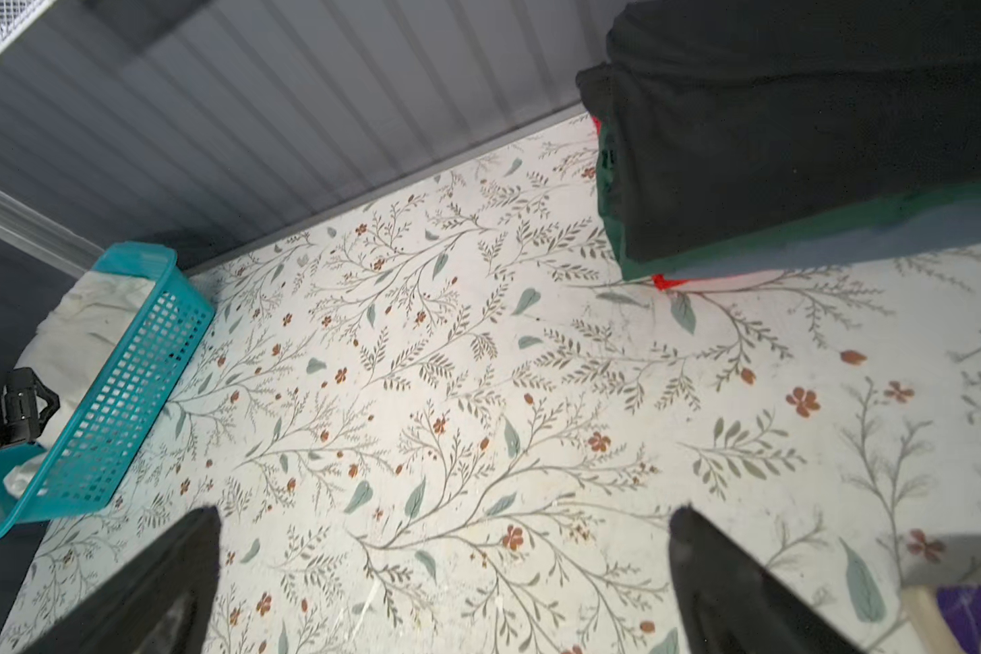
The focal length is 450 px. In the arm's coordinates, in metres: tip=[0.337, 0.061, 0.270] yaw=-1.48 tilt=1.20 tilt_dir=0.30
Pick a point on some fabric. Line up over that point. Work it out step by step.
Fabric: pixel (893, 70)
Spot straight below the gripper: (644, 619)
Gap right in the picture ~ 0.222 m
Gap up in the picture ~ 0.233 m
Picture right, in the arm's axes = (cos(yaw), sin(yaw)) = (cos(-1.48), sin(-1.48)) = (0.091, -0.996)
Picture up, in the arm's axes = (-sin(yaw), cos(yaw)) = (0.996, 0.091)
Move = gap right * picture right + gap up * picture up = 0.222 * (0.091, -0.996) + 0.233 * (0.996, 0.091) = (0.252, -0.200) m
Target = tip + move = (0.337, 0.061) + (0.252, -0.200) = (0.589, -0.139) m
Distance to move = sqrt(0.252**2 + (-0.200)**2) = 0.322 m
Lined up before the move (within 0.02 m)? 0.322 >= 0.02, so no
